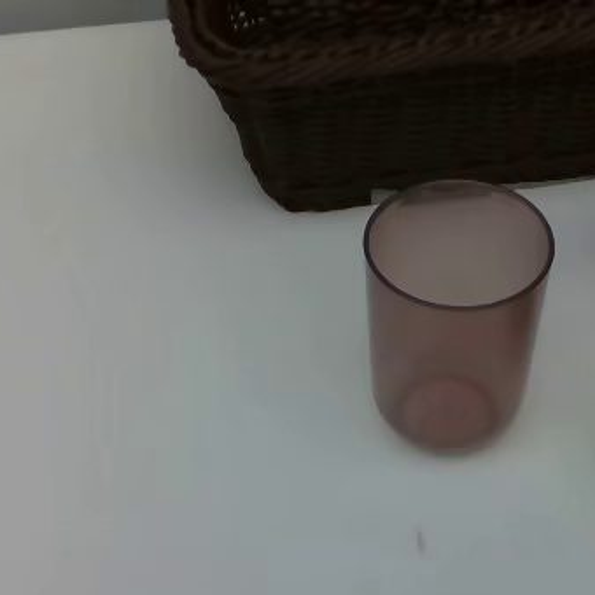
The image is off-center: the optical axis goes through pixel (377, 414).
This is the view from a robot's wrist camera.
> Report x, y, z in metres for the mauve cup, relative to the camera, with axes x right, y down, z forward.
[0.034, -0.065, 0.436]
